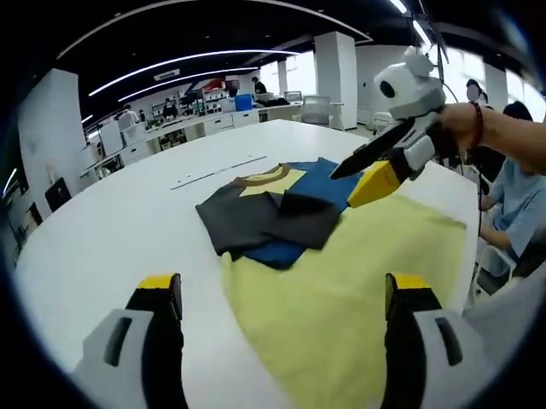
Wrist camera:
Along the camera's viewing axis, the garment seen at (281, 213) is 11.2in out.
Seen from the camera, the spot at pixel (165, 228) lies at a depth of 10.8in.
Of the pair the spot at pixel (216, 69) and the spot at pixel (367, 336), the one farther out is the spot at pixel (216, 69).
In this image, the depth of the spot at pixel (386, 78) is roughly 5.5in.
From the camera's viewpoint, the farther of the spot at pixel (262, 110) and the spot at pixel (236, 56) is the spot at pixel (236, 56).
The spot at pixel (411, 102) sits 5.1in from the camera.
